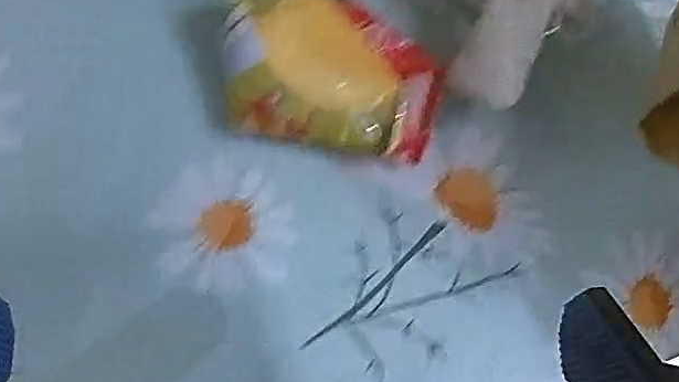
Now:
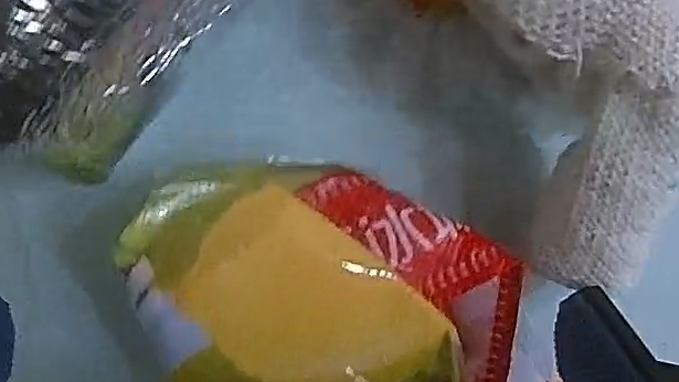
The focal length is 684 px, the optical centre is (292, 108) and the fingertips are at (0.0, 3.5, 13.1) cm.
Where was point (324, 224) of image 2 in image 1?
[342, 16]
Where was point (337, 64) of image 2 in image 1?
out of view
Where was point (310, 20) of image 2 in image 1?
out of view
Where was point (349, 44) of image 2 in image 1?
out of view
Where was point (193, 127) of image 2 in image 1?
out of view
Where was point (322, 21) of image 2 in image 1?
out of view
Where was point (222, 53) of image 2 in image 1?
out of view
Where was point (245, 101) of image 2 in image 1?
out of view
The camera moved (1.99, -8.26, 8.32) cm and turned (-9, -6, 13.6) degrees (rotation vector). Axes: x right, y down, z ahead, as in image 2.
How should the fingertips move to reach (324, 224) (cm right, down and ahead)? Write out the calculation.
Match in image 1: (342, 16)
Lens distortion: small
Corrected for the turn = (342, 16) rotated by (9, 6, -13.6) degrees = (380, -116)
Disparity in y = -116 − 224 = -340 px
Pixels from centre = -116 − 108 = -224 px
Depth = (focal length × move down − pixels from centre × move ahead) ÷ disparity = (684 × (-8.26) − (-224) × 8.32) ÷ (-340) = (-5649.84 − (-1863.68)) ÷ (-340) = -3786.16 ÷ (-340) = 11.1 cm
Right of the camera = (x − centre x) × depth ÷ focal length = (324 − 292) × 11.1 ÷ 684 = 0.5 cm
Down from the camera = (y − centre y) × depth ÷ focal length = (224 − 108) × 11.1 ÷ 684 = 1.9 cm
Offset = (right, down, depth) − fingertips = (0.5, 1.9, 11.1) − (0.0, 3.5, 13.1) = (0.5, -1.6, -2.0) cm
Between the fingers? no
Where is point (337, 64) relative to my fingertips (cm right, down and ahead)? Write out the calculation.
Match in image 1: out of view, so can't triangulate
Estimated depth ≈ 13.8 cm
Right of the camera = (x − centre x) × depth ÷ focal length = (337 − 292) × 13.8 ÷ 684 = 0.9 cm
Down from the camera = (y − centre y) × depth ÷ focal length = (64 − 108) × 13.8 ÷ 684 = -0.9 cm
Offset = (right, down, depth) − fingertips = (0.9, -0.9, 13.8) − (0.0, 3.5, 13.1) = (0.9, -4.4, 0.7) cm
Between the fingers? no
